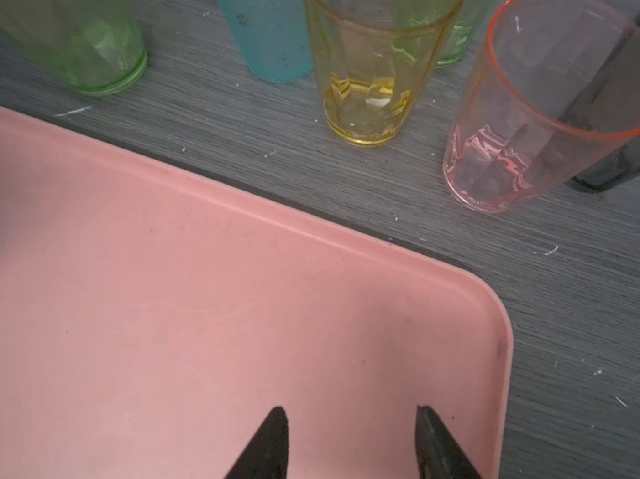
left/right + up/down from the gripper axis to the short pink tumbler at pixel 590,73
Right 13.2 cm and up 9.1 cm.
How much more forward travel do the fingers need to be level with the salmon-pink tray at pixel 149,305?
8.1 cm.
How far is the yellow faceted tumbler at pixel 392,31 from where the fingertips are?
14.7 cm.
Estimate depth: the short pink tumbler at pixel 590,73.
16.9 cm.
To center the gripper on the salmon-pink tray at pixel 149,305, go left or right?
Left.
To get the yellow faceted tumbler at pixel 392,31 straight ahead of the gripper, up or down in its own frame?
Up.
